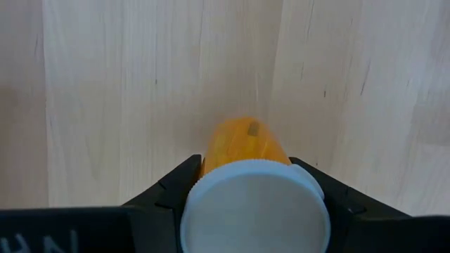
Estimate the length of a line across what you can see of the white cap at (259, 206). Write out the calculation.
Actual span ≈ 3.7 cm
Opposite edges: (185, 206), (324, 206)
Apparent span = 324 − 185 = 139 px
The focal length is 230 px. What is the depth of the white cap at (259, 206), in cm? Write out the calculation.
Distance from the camera = focal length × actual span / apparent span = 230 × 3.7 / 139 = 6.1 cm
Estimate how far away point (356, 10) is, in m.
0.135
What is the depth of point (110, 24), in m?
0.136
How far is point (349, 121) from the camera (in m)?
0.147
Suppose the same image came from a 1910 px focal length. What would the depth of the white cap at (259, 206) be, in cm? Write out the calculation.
Distance from the camera = focal length × actual span / apparent span = 1910 × 3.7 / 139 = 50.8 cm
